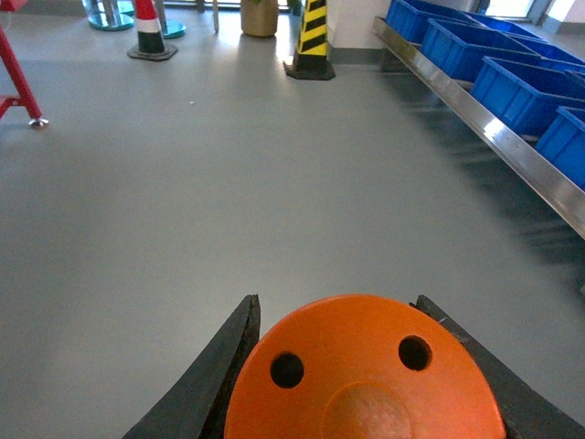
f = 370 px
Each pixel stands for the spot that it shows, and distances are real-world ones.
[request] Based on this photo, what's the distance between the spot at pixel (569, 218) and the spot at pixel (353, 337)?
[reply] 145.2 cm
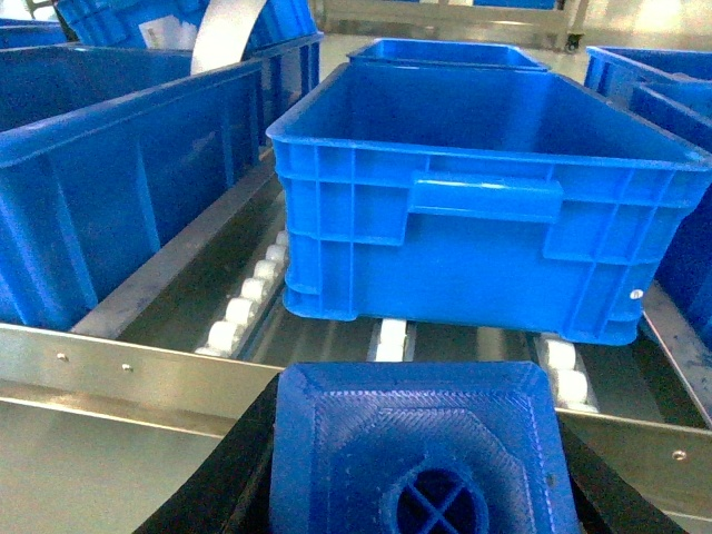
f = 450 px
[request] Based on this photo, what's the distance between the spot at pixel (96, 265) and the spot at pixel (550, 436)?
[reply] 42.0 cm
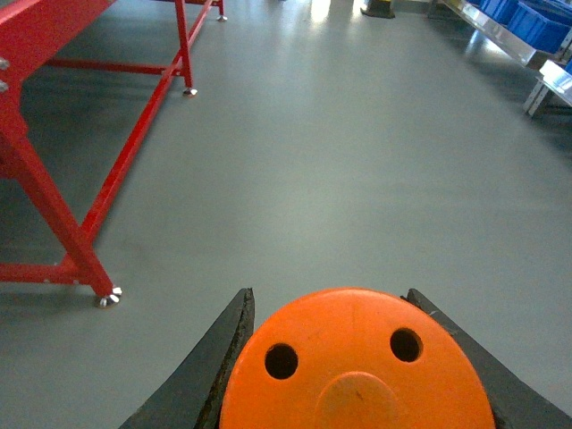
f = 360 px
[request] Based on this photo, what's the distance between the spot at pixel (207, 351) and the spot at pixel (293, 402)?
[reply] 1.8 cm
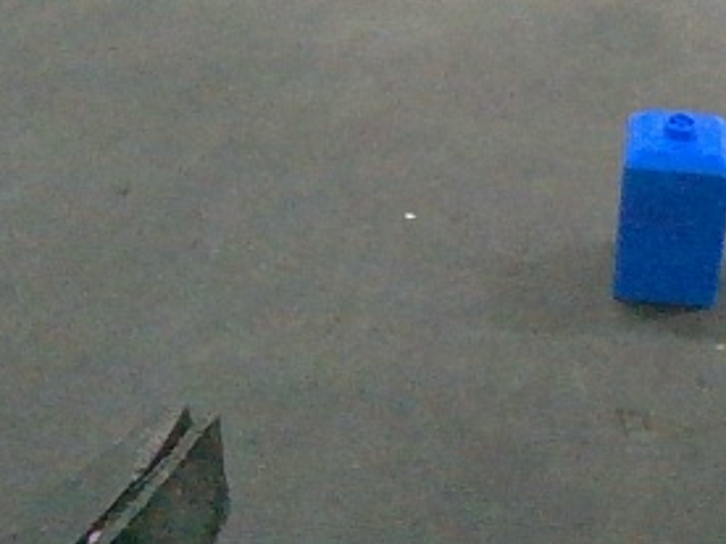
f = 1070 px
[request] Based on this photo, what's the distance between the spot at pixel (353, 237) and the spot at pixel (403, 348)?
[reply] 8.4 cm
